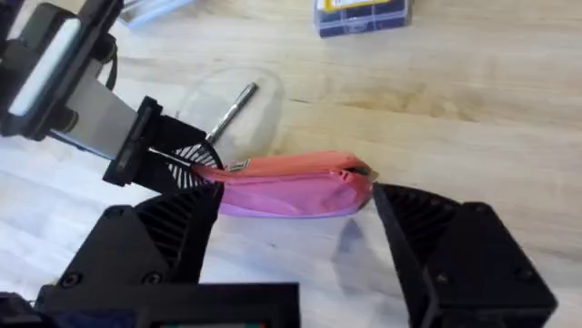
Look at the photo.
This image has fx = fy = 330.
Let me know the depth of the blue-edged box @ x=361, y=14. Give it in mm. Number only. 463
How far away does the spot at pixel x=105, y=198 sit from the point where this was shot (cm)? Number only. 57.0
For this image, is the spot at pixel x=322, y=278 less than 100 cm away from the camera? yes
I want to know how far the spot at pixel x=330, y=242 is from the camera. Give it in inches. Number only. 16.8
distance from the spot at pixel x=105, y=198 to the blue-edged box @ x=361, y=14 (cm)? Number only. 50.8
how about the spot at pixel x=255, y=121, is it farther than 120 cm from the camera no
